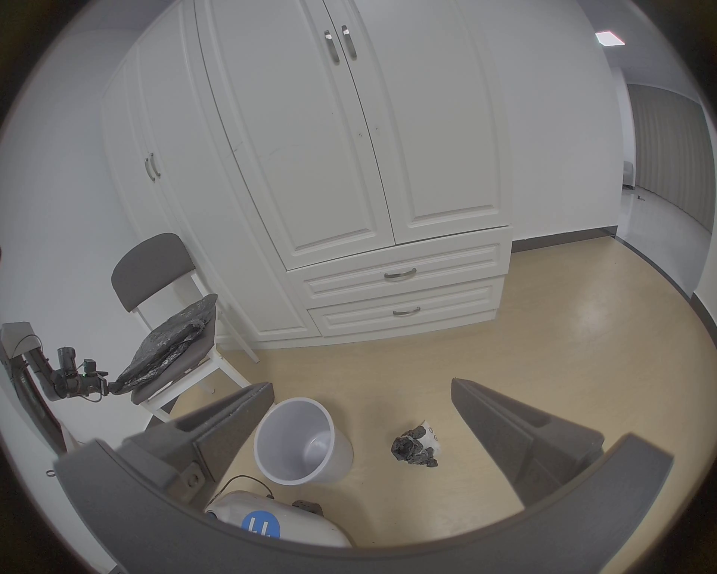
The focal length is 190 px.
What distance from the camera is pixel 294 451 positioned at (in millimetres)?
494

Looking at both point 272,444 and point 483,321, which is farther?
point 483,321

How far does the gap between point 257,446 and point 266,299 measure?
55.9 cm

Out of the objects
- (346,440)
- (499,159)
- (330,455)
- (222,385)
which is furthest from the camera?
(222,385)

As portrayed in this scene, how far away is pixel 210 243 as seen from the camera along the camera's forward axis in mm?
639

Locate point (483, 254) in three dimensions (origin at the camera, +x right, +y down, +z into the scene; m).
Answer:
(0.418, -0.110, 0.572)

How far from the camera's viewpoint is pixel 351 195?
52.4cm

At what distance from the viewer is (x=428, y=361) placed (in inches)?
28.33

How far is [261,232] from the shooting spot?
1.988 ft

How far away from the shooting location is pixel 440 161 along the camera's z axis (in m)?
0.45

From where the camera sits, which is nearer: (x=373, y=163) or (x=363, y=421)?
(x=373, y=163)

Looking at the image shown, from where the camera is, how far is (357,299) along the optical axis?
73.1cm

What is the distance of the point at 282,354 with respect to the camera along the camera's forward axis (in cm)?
96.7

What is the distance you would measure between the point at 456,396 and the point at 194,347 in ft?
2.20

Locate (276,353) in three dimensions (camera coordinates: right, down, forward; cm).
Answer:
(-45.2, 36.4, 98.5)

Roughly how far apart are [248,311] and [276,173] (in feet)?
2.07

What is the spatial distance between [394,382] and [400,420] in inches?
6.03

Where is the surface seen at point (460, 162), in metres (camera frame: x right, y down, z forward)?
(0.282, -0.344, 0.438)

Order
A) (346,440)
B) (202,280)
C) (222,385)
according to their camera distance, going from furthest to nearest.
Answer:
(222,385) > (202,280) > (346,440)

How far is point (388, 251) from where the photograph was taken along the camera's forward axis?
1.985 feet

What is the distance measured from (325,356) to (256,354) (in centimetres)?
45.4

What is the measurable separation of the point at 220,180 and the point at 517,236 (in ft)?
5.37
